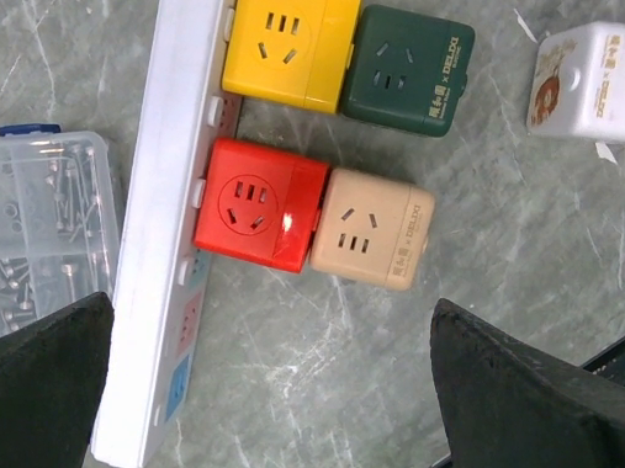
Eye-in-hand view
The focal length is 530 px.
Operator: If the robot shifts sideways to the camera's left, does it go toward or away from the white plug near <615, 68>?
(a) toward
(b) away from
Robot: (b) away from
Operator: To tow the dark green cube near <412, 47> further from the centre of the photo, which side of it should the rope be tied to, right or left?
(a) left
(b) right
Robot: (b) right
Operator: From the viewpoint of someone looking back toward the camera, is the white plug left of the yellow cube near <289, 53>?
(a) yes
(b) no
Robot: (a) yes
